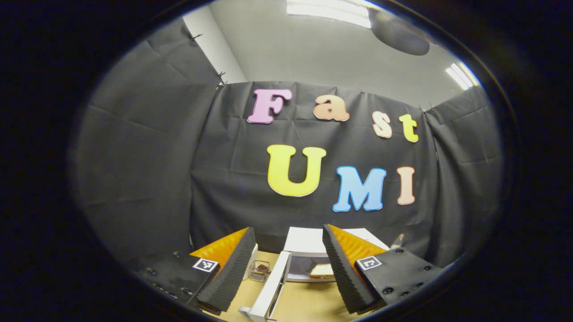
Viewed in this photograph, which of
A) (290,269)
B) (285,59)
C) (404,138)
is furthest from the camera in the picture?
(285,59)

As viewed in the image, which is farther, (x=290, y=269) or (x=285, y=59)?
(x=285, y=59)

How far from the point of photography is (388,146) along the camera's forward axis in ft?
2.707

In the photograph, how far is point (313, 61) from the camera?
1727 mm

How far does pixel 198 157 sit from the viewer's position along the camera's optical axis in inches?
31.50

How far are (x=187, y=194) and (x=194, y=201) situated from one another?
0.079m

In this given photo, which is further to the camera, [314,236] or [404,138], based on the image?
[404,138]

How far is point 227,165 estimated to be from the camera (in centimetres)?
81.2

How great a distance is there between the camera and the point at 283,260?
0.373 meters

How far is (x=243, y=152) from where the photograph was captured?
2.759 ft

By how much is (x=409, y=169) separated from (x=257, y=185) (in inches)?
42.79

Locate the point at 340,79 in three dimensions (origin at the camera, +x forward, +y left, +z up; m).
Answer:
(1.961, -0.941, 1.669)

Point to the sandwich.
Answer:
(323,270)

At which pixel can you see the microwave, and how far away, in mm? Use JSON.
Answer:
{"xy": [309, 241], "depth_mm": 514}

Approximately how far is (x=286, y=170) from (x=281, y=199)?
0.193 metres

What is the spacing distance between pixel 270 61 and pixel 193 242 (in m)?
2.944

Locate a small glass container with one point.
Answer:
(260, 269)

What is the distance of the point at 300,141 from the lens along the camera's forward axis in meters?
0.869

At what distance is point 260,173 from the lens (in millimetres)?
809

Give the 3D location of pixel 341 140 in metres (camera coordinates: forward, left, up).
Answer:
(0.866, -0.351, 0.176)
